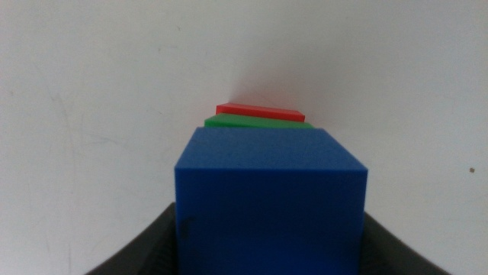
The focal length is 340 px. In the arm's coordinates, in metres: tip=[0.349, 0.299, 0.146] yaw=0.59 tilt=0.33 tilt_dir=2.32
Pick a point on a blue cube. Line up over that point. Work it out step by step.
Blue cube: pixel (268, 199)
Where the gripper would land: (260, 232)
Offset right in the image ≈ 0.002 m
Offset up in the image ≈ 0.018 m
Image right, in the arm's axes = (cos(yaw), sin(yaw)) = (cos(0.59), sin(0.59)) = (0.831, 0.556)
Image up, in the arm's axes = (-sin(yaw), cos(yaw)) = (-0.556, 0.831)
Move = offset right × image right + offset up × image up = 0.002 × (0.831, 0.556) + 0.018 × (-0.556, 0.831) = (-0.008, 0.016) m
Goal = tip + move = (0.349, 0.299) + (-0.008, 0.016) = (0.341, 0.315) m
Distance to move = √((-0.008)² + 0.016²) = 0.018 m
Lined up before moving (within 0.02 m)? 0.018 < 0.02, so yes
